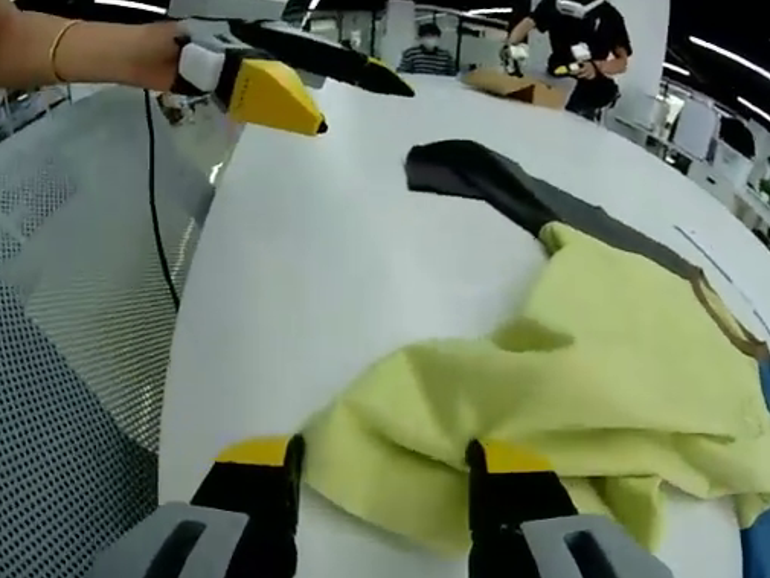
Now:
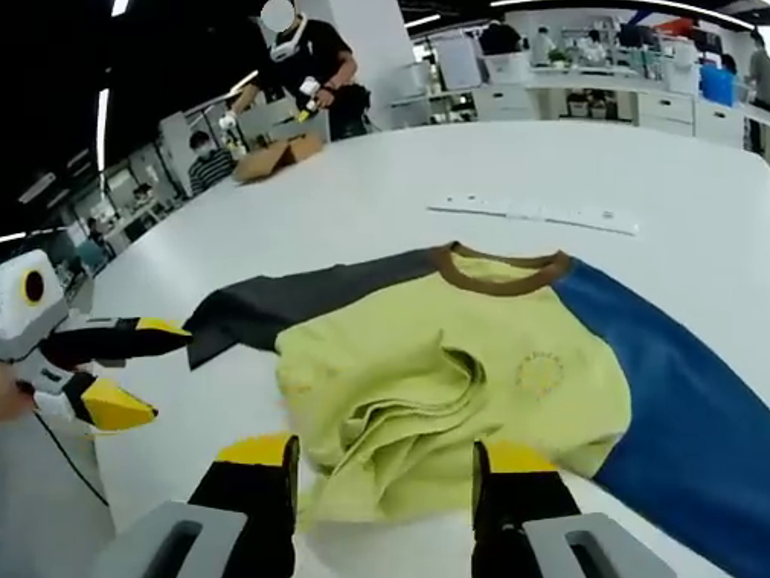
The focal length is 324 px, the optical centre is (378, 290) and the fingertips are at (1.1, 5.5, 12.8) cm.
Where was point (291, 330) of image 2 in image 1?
[568, 229]
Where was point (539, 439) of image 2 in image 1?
[750, 468]
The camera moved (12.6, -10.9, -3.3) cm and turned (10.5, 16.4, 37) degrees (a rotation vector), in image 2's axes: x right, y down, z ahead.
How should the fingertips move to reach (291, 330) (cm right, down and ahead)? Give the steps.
In image 1: (568, 229)
Lens distortion: too large to triangulate
Estimated depth ≈ 31.6 cm
Right of the camera ≈ -8.7 cm
Down from the camera ≈ 4.0 cm
Offset = (right, down, depth) - fingertips = (-8.7, 4.0, 31.6) - (1.1, 5.5, 12.8) = (-9.8, -1.5, 18.8) cm
Is that point where the fingertips would close? no
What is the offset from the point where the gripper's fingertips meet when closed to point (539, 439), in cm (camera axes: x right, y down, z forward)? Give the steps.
In image 1: (750, 468)
Lens distortion: too large to triangulate
Estimated depth ≈ 15.8 cm
Right of the camera ≈ 9.3 cm
Down from the camera ≈ 8.7 cm
Offset = (right, down, depth) - fingertips = (9.3, 8.7, 15.8) - (1.1, 5.5, 12.8) = (8.2, 3.2, 3.0) cm
Is that point where the fingertips would close? no
